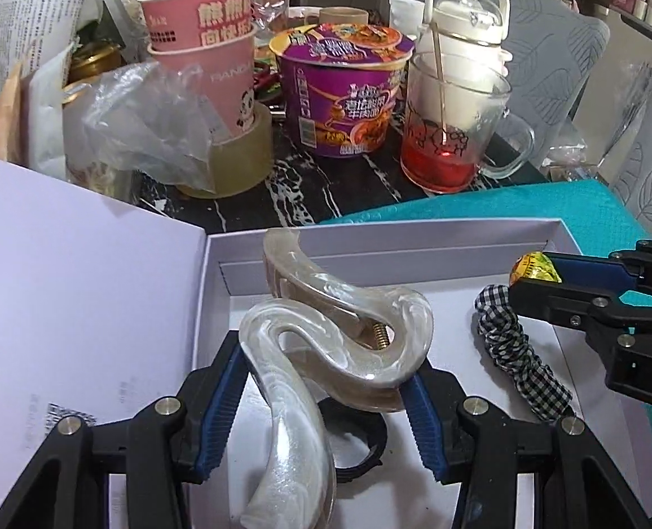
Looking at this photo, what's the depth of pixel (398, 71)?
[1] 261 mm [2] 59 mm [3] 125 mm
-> 1
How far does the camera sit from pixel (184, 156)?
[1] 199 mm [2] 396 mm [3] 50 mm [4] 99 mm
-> 1
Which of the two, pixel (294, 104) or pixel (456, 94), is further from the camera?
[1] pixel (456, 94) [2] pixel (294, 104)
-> 2
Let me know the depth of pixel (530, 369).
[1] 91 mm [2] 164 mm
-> 2
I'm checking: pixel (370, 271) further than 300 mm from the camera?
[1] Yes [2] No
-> 2
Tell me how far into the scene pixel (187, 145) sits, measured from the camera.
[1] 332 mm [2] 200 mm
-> 2
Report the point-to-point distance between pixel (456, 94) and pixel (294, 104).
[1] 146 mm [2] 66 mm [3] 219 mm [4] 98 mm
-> 1
